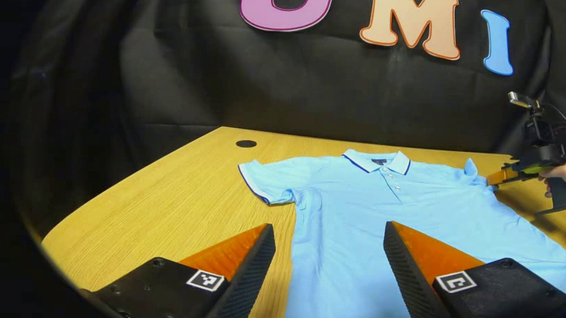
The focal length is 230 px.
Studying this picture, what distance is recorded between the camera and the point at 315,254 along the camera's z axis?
0.22 m

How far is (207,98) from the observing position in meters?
0.66

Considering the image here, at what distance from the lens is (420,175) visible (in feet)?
1.35

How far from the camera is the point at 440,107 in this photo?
1.718 feet

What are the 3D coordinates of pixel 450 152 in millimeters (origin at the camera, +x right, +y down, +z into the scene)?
(527, -10, 568)

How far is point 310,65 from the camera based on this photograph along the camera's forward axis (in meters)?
0.56

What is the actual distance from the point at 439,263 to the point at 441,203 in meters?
0.30

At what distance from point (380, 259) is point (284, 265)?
105mm

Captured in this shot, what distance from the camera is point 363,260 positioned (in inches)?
8.36

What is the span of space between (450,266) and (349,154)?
450 mm

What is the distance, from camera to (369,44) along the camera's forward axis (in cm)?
49.7

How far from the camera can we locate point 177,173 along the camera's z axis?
1.285 feet

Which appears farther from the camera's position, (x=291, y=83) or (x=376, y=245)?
(x=291, y=83)

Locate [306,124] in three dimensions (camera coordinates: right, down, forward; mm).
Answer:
(67, -114, 639)

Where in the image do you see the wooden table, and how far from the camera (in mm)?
[167,205], 295 mm

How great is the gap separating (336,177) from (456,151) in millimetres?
489

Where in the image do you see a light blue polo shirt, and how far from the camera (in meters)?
(376, 205), 0.319 meters

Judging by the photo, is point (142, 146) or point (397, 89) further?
point (142, 146)

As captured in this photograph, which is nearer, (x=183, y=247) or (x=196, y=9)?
(x=183, y=247)
